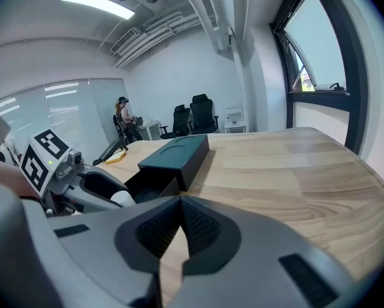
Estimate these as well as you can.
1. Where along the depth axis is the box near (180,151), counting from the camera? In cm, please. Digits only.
30.4
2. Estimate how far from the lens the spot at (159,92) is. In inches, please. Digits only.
96.6
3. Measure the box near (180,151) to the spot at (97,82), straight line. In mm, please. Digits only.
3325
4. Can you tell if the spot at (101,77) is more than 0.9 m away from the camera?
Yes
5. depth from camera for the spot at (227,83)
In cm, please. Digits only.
194.5
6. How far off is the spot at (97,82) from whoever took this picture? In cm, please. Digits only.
169.9
